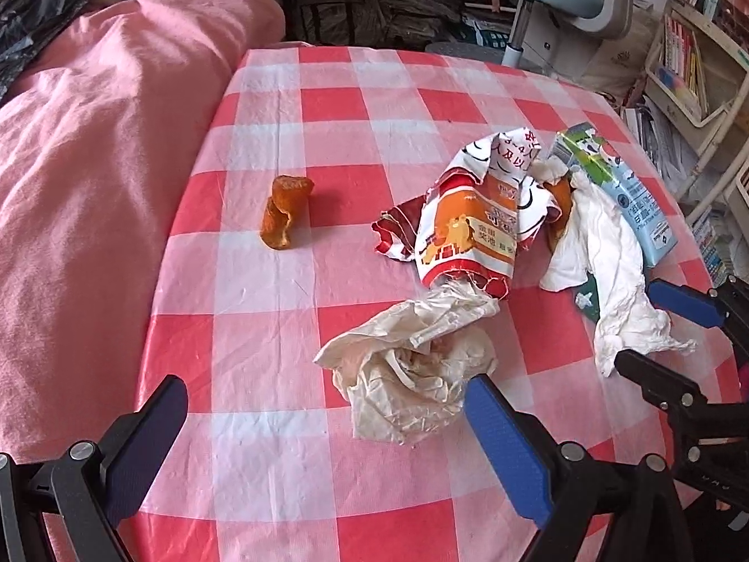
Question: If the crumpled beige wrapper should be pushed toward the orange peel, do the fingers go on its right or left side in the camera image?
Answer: Right

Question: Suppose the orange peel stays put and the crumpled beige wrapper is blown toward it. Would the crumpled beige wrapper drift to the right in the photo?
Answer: No

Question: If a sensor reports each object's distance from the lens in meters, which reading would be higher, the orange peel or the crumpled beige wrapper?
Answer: The orange peel

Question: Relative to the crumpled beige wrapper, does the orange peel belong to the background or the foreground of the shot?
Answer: The background

